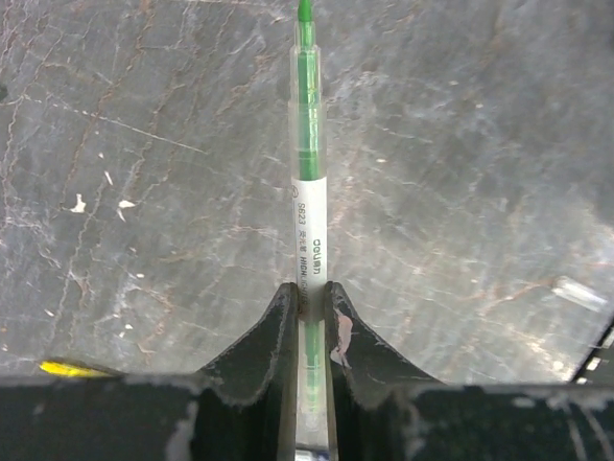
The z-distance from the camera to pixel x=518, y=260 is 32 centimetres.
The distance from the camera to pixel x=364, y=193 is 29 centimetres.
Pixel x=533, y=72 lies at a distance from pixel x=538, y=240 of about 12 centimetres.
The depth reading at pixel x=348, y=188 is 29 centimetres.
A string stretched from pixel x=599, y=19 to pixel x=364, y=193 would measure 22 centimetres.
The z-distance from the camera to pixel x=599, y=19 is 32 centimetres.
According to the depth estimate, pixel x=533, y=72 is 31 centimetres from the camera.
